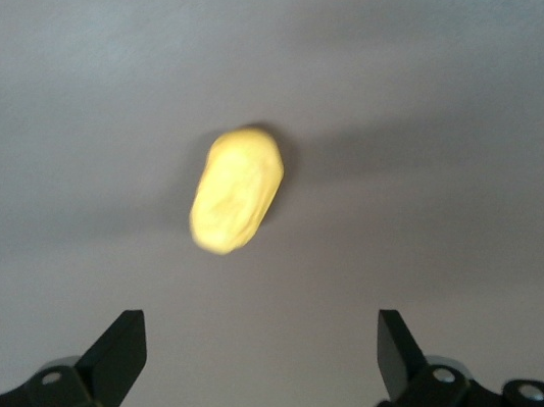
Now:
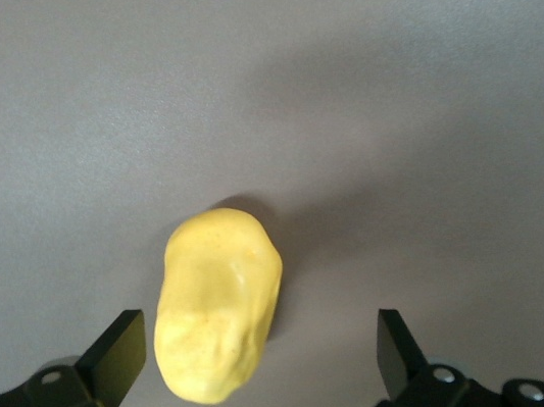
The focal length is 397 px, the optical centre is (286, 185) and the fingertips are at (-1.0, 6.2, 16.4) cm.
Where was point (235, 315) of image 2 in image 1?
[250, 199]
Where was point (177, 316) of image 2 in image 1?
[212, 194]
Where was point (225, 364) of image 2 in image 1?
[237, 228]
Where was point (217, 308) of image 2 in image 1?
[240, 193]
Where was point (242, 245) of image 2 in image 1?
[266, 158]
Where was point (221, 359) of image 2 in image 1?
[235, 225]
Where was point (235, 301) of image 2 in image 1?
[252, 191]
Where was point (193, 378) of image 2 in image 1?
[215, 233]
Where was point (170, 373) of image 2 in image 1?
[200, 228]
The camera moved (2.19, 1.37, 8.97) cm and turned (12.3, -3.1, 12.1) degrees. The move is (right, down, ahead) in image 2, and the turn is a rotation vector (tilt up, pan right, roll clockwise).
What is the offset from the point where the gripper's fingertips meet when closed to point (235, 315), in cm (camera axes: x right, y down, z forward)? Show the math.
In image 1: (250, 199)
Lens distortion: small
With the camera's turn undone = (250, 199) rotated by (-12.3, 3.1, -12.1) degrees = (284, 291)
Shift in x = 284 − 235 = 49 px
Pixels from centre = 284 − 286 = -2 px
Depth = (focal length × move right − pixels from centre × move ahead) ÷ shift = (397 × 2.19 − (-2) × 8.97) ÷ 49 = (869.43 − (-17.94)) ÷ 49 = 887.37 ÷ 49 = 18.1 cm
Right of the camera = (x − centre x) × depth ÷ focal length = (235 − 286) × 18.1 ÷ 397 = -2.3 cm
Down from the camera = (y − centre y) × depth ÷ focal length = (315 − 185) × 18.1 ÷ 397 = 5.9 cm
Offset = (right, down, depth) − fingertips = (-2.3, 5.9, 18.1) − (-1.0, 6.2, 16.4) = (-1.3, -0.3, 1.7) cm
Would closing now pinch that exact spot? no
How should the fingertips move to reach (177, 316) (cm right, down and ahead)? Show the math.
In image 1: (212, 194)
Lens distortion: small
With the camera's turn undone = (212, 194) rotated by (-12.3, 3.1, -12.1) degrees = (245, 294)
Shift in x = 245 − 177 = 68 px
Pixels from centre = 245 − 286 = -41 px
Depth = (focal length × move right − pixels from centre × move ahead) ÷ shift = (397 × 2.19 − (-41) × 8.97) ÷ 68 = (869.43 − (-367.77)) ÷ 68 = 1237.2 ÷ 68 = 18.2 cm
Right of the camera = (x − centre x) × depth ÷ focal length = (177 − 286) × 18.2 ÷ 397 = -5.0 cm
Down from the camera = (y − centre y) × depth ÷ focal length = (316 − 185) × 18.2 ÷ 397 = 6.0 cm
Offset = (right, down, depth) − fingertips = (-5.0, 6.0, 18.2) − (-1.0, 6.2, 16.4) = (-4.0, -0.2, 1.8) cm
Would closing now pinch that exact spot? no
